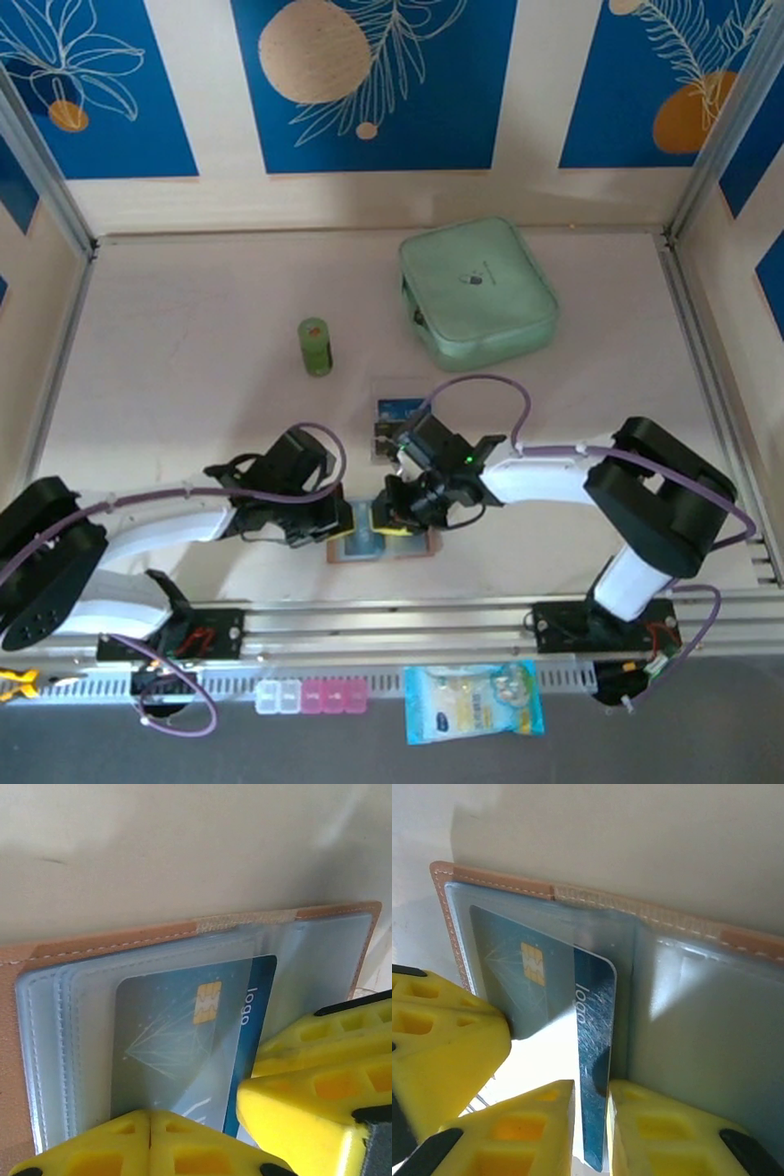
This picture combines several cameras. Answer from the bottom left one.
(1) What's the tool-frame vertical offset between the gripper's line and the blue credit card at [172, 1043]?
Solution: Jog 24 mm up.
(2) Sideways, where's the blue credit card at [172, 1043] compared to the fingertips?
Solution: From here, 5 mm right.
